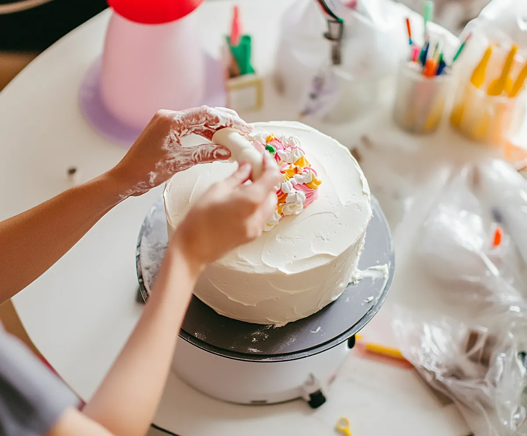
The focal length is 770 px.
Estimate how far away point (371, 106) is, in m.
1.215
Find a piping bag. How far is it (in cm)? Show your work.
Position in the image: (240, 149)
Edge pixels: (218, 130), (261, 169)
Size in the image = √((261 - 218)² + (169 - 130)²) = 58 px
Physical size ≈ 6.4 cm
Distance = focal length × physical size / size in the image = 770 × 6.4 / 58 = 85.0 cm
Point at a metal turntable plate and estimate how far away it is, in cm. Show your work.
Position in the image: (273, 336)
Edge pixels: (142, 296), (382, 303)
Size in the image = √((382 - 142)² + (303 - 296)²) = 240 px
Physical size ≈ 28.2 cm
Distance = focal length × physical size / size in the image = 770 × 28.2 / 240 = 90.5 cm
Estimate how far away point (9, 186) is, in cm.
109.0
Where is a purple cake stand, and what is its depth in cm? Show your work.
Position in the image: (116, 125)
Edge pixels: (81, 112), (224, 84)
Size in the image = √((224 - 81)² + (112 - 84)²) = 146 px
Physical size ≈ 22.4 cm
Distance = focal length × physical size / size in the image = 770 × 22.4 / 146 = 118.1 cm
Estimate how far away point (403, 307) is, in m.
1.020
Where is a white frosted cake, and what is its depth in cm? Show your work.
Position in the image: (290, 235)
Edge pixels: (238, 319), (333, 140)
Size in the image = √((333 - 238)² + (319 - 140)²) = 203 px
Physical size ≈ 23.2 cm
Distance = focal length × physical size / size in the image = 770 × 23.2 / 203 = 88.0 cm
